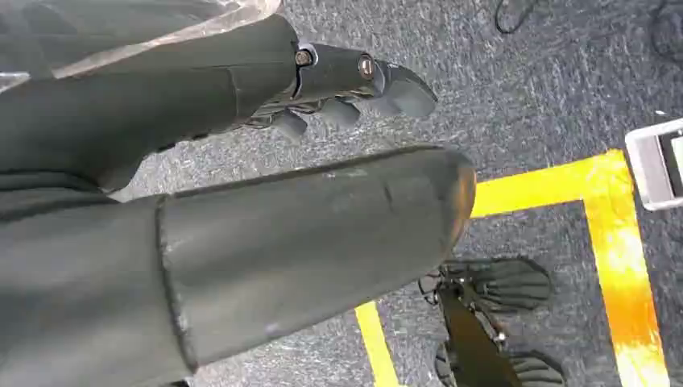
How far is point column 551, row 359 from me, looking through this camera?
62.2 centimetres

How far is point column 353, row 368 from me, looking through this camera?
89.1 centimetres

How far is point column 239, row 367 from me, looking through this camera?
112.4 centimetres

